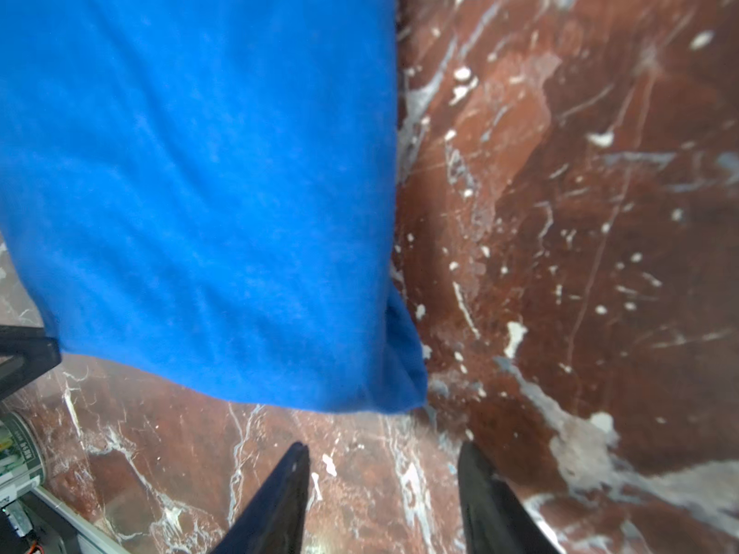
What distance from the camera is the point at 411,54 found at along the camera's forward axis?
0.083m

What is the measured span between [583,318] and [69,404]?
1.118 ft

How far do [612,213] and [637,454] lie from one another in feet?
0.193

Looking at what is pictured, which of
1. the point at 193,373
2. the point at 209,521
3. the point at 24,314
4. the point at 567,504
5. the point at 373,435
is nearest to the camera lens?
the point at 567,504

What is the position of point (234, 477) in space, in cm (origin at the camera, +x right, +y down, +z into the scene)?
(-6.9, 9.7, 16.4)

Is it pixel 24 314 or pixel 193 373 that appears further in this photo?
pixel 24 314

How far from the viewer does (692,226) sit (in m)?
0.064

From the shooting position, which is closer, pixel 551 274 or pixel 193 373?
pixel 551 274

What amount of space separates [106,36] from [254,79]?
62mm

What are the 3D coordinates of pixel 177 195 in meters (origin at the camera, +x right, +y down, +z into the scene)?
(-0.065, -0.026, 0.109)

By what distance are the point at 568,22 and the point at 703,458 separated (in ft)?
0.327

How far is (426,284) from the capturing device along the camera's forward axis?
0.309ft

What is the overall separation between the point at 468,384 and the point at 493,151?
6.3 centimetres

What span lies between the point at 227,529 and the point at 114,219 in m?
0.165

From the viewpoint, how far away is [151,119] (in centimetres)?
10.6

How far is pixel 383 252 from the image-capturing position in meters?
0.094

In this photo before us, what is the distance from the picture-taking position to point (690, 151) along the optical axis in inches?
2.43

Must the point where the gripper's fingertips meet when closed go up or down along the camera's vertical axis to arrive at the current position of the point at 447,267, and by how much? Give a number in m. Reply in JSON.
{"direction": "up", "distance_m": 0.053}

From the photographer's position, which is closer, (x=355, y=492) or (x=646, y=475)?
(x=646, y=475)

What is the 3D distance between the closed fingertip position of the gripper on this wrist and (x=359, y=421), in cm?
2.4

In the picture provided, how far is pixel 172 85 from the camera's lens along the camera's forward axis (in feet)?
0.324

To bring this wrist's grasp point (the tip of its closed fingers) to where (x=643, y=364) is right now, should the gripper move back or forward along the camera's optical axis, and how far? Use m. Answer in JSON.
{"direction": "back", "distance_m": 0.021}

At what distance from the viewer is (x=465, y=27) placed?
7.6cm

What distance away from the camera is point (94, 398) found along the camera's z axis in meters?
0.223

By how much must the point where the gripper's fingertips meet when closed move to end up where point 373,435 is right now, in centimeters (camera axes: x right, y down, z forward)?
(-0.1, 0.4, 2.2)

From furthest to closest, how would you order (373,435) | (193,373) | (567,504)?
(193,373) → (373,435) → (567,504)

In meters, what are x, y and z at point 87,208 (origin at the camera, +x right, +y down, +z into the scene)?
(-0.119, -0.027, 0.136)
